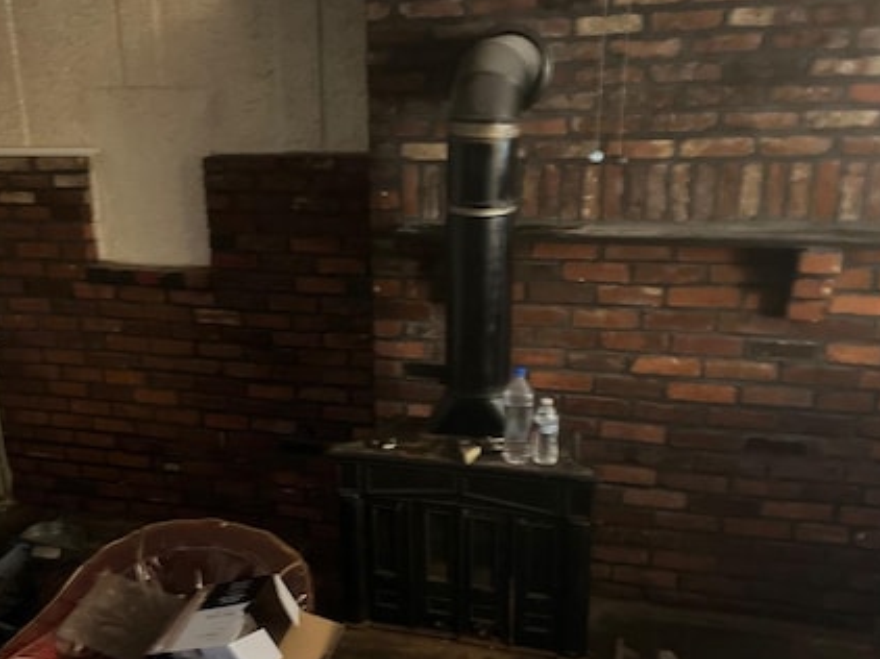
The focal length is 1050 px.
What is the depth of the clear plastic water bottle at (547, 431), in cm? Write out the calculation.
Edges: (546, 396), (545, 465)
Actual span ≈ 19.9 cm
Apparent span = √((546 − 545)² + (465 − 396)²) = 69 px
Distance from the camera = focal length × actual span / apparent span = 1050 × 19.9 / 69 = 302.8 cm
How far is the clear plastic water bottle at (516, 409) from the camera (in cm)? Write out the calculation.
Edges: (519, 366), (518, 464)
Actual span ≈ 28.8 cm
Apparent span = √((519 − 518)² + (464 − 366)²) = 98 px
Distance from the camera = focal length × actual span / apparent span = 1050 × 28.8 / 98 = 308.6 cm
